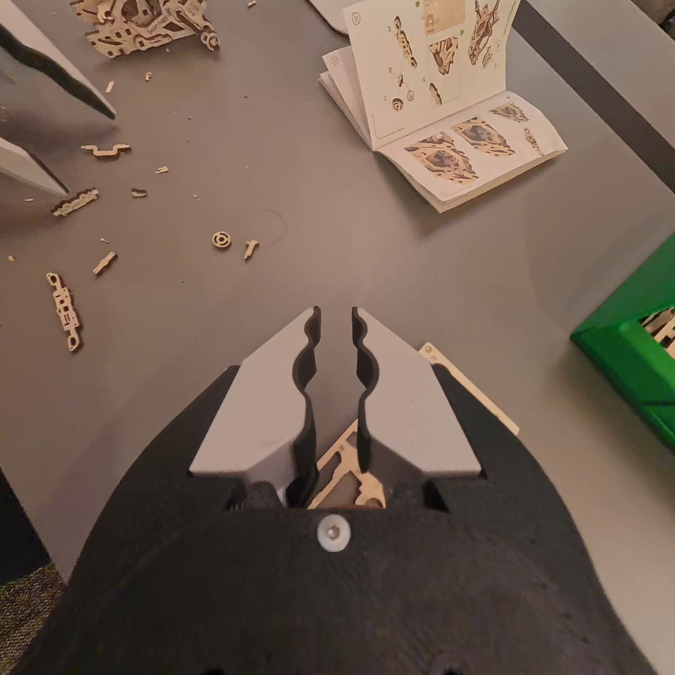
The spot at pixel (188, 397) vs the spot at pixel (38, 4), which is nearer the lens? spot at pixel (188, 397)
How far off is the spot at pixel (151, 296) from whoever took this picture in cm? 19.6
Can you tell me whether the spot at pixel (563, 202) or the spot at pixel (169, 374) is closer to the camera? spot at pixel (169, 374)
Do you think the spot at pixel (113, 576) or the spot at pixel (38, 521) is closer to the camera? spot at pixel (113, 576)
